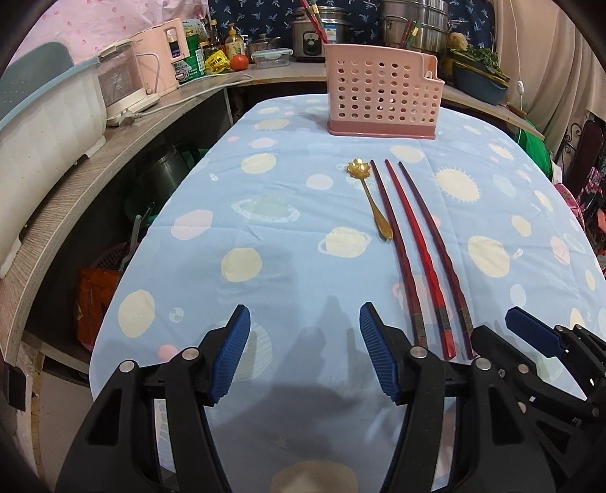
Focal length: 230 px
- So how far away from us is pixel <383, 187> in this picture?
a. 12 centimeters
b. 24 centimeters
c. 49 centimeters
- b.
- What depth would a depth sensor at the camera report for pixel <402, 287>?
a. 9 centimeters
b. 5 centimeters
c. 17 centimeters
- c.
- Determine whether pixel <180, 174> is located at a distance greater than 30 centimeters from the camera.
a. Yes
b. No
- a.
- Can you tell how far pixel <483, 119> is from the camera?
a. 50 centimeters
b. 96 centimeters
- a.
- Of pixel <430, 194> and pixel <245, 292>, which one is farther from the camera?
a. pixel <245, 292>
b. pixel <430, 194>
- b.
- How far is pixel <236, 302> from where the picture was taken?
a. 11 centimeters
b. 17 centimeters
- b.
- Tell me the distance between pixel <430, 194> and pixel <402, 287>.
a. 19 centimeters
b. 29 centimeters
c. 13 centimeters
- c.
- Distance, pixel <180, 174> to pixel <245, 292>?
a. 26 centimeters
b. 13 centimeters
c. 51 centimeters
- c.
